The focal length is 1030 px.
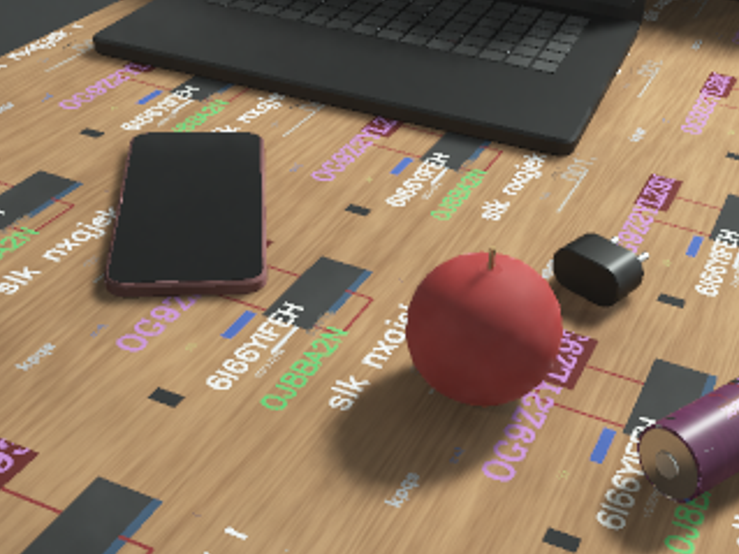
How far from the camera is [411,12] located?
0.786 metres

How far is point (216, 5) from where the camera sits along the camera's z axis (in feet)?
2.558

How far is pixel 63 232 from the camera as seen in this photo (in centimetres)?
54.5

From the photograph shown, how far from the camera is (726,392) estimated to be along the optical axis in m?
0.401

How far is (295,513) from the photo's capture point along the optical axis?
1.273 feet

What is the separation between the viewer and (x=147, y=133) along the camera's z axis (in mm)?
620

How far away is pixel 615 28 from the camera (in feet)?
2.549

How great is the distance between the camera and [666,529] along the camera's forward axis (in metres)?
0.382
